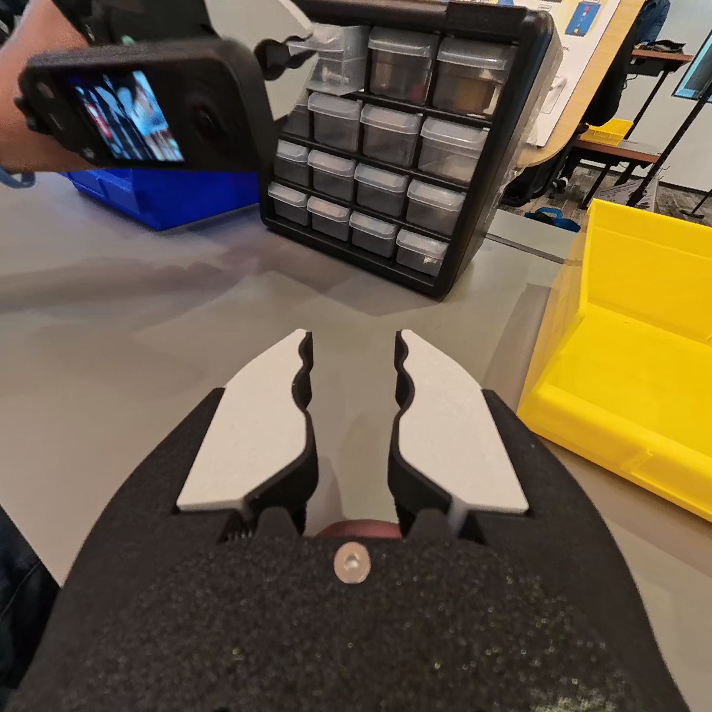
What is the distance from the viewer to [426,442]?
0.246 ft

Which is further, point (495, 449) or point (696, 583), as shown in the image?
point (696, 583)

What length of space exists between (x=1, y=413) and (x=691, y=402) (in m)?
0.521

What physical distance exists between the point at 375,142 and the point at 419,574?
337 mm

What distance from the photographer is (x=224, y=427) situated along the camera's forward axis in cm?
7.8

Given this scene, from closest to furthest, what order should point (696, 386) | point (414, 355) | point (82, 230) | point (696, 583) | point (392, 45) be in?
1. point (414, 355)
2. point (696, 583)
3. point (392, 45)
4. point (696, 386)
5. point (82, 230)

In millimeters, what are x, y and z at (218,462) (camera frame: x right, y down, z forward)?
(-32, 25, 69)

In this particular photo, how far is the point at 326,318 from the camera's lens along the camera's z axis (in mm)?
289

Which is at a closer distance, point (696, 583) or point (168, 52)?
point (168, 52)

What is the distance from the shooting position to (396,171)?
0.946 feet

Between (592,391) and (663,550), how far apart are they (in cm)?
12.3

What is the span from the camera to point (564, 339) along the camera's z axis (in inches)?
6.50

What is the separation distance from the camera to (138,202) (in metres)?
0.330

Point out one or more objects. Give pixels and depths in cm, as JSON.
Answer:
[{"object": "blue plastic bin", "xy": [165, 196], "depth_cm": 35.1}, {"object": "grey table", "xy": [115, 346], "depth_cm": 23.1}, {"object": "yellow plastic bin", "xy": [624, 385], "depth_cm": 27.1}]

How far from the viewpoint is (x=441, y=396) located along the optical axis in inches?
3.54

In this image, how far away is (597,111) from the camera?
1306mm

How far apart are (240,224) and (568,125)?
1.421 ft

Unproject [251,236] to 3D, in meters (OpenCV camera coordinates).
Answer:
(-0.136, -0.157, 0.391)
